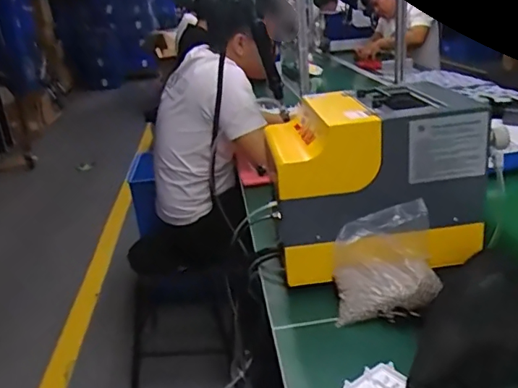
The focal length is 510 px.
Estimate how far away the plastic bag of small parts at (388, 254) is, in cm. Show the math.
Opposite edges: (390, 207), (390, 320)
Actual span ≈ 17.5 cm
Span in pixels = 320 - 207 = 113 px
Distance from the camera = focal length * actual span / span in pixels = 510 * 17.5 / 113 = 79.0 cm
